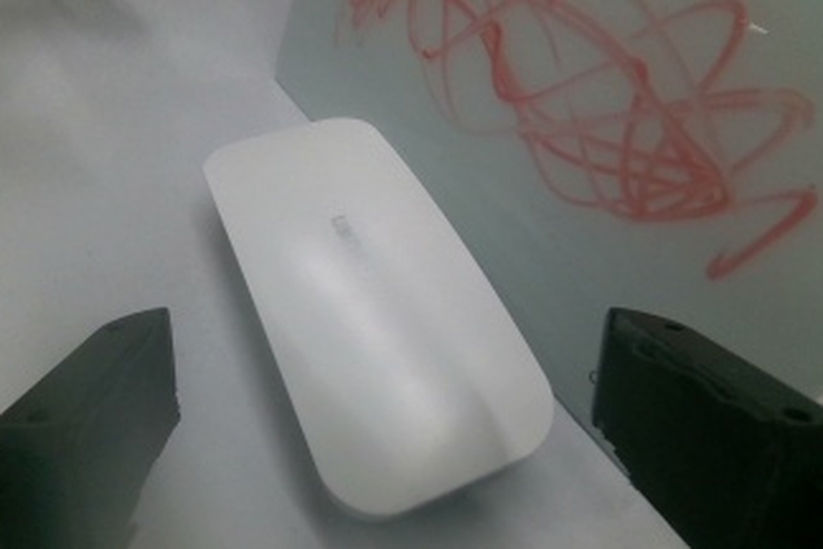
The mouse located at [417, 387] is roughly 2.3 in across.
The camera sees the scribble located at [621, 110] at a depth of 5.1 in.
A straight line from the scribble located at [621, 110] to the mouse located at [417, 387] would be 3.2 in long.
